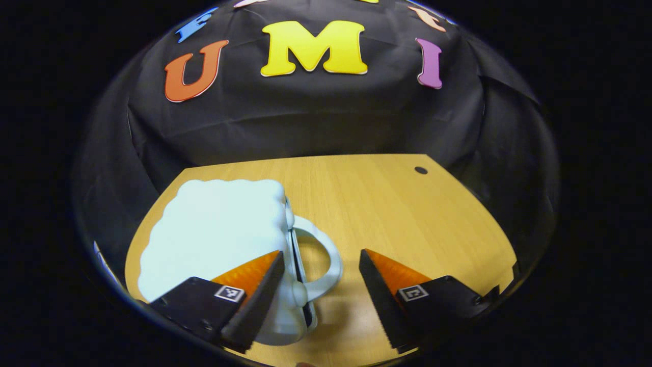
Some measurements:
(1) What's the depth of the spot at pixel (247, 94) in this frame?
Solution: About 14.9 in.
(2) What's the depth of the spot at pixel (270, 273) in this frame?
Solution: About 3.9 in.
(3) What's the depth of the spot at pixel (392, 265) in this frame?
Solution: About 4.2 in.
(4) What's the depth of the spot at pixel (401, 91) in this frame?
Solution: About 16.4 in.
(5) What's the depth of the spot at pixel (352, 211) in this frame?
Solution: About 13.4 in.
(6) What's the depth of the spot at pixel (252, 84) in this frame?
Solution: About 14.2 in.
